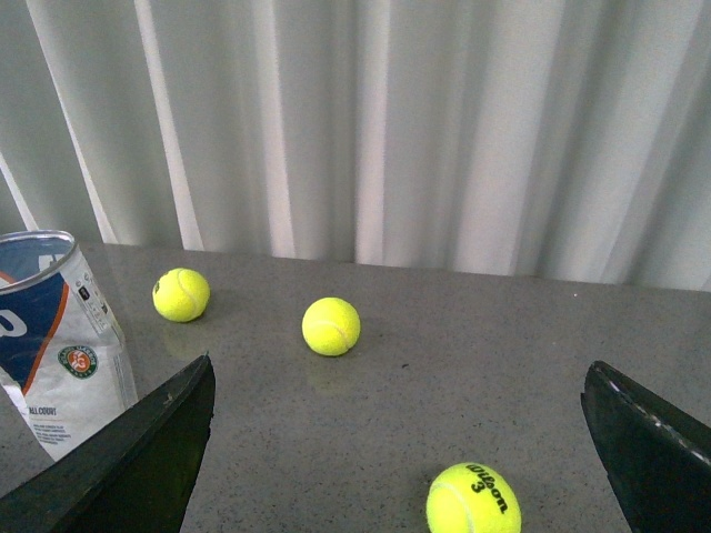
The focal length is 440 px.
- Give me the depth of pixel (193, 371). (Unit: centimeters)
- 9.1 cm.
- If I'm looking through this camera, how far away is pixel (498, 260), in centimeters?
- About 68.7 cm.
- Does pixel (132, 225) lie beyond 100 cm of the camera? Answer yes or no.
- no
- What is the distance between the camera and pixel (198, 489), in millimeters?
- I'd say 376 mm.
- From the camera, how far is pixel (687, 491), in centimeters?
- About 7.2 cm from the camera.
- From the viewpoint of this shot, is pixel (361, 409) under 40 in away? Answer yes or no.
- yes
